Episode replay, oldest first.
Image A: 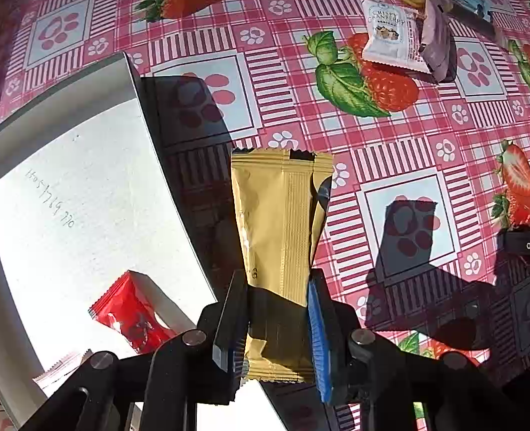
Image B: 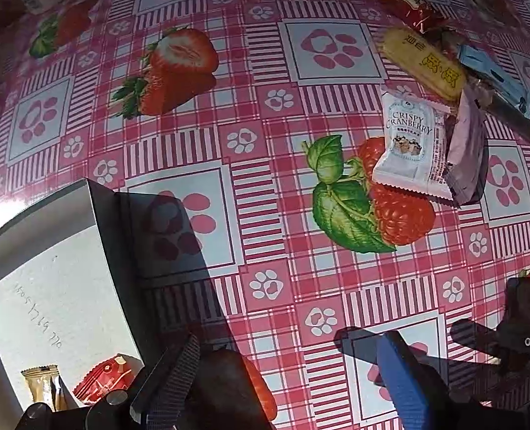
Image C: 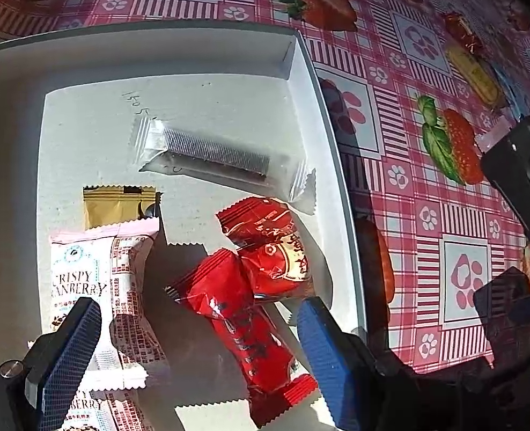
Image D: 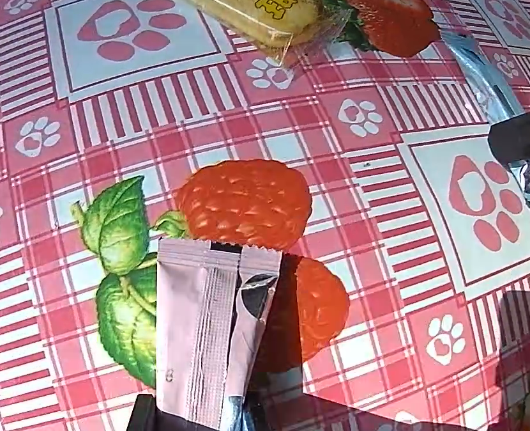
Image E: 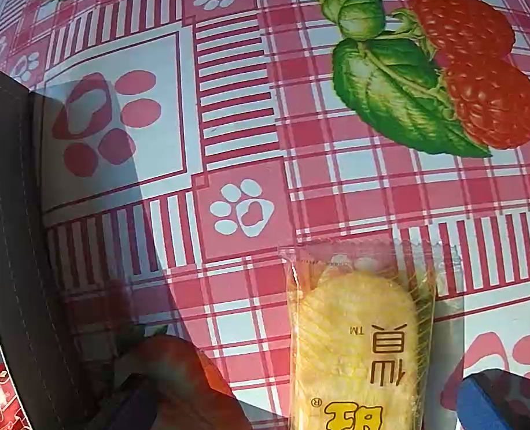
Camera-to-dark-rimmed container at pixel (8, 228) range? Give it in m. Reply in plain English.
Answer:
It's about 0.099 m away.
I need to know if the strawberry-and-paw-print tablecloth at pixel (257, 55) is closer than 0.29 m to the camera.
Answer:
Yes.
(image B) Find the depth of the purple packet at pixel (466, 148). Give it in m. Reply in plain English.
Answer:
Depth: 0.203 m.
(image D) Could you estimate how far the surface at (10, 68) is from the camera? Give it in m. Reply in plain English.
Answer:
It's about 0.160 m away.
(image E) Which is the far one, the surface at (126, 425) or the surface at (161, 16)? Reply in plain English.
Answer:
the surface at (161, 16)
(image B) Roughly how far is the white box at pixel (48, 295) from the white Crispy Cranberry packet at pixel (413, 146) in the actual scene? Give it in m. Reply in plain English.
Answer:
Roughly 0.302 m.
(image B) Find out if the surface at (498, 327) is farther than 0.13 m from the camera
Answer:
Yes.
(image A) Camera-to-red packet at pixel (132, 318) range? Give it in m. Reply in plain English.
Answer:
Maybe 0.169 m.
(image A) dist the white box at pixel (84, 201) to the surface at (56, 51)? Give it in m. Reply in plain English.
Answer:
Looks like 0.149 m.
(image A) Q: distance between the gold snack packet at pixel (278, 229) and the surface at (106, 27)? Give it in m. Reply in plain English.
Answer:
It comes to 0.239 m.
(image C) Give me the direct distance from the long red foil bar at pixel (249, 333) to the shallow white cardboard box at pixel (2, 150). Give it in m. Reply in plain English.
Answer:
approx 0.181 m
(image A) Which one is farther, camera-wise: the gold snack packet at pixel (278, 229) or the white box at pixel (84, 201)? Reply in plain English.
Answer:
The more distant is the white box.
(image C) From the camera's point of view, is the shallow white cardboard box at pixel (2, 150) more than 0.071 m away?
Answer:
Yes.
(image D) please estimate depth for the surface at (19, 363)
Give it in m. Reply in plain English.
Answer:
That's 0.120 m.
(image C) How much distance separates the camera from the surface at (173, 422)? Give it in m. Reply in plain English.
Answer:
About 0.152 m.
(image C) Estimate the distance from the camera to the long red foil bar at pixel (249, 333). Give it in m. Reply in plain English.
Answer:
I'd estimate 0.154 m.
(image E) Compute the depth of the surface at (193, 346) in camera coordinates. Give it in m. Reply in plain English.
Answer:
0.108 m or so.
